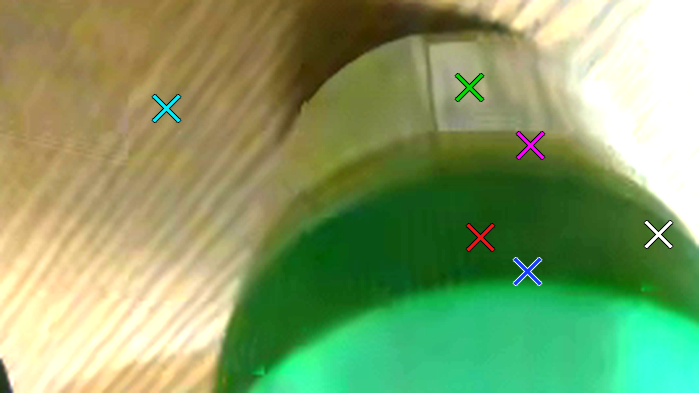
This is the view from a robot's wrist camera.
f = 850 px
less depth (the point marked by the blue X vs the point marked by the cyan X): point marked by the blue X
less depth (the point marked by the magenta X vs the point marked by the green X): point marked by the magenta X
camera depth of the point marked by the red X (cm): 8.3
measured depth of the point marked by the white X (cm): 8.7
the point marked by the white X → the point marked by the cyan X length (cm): 10.1
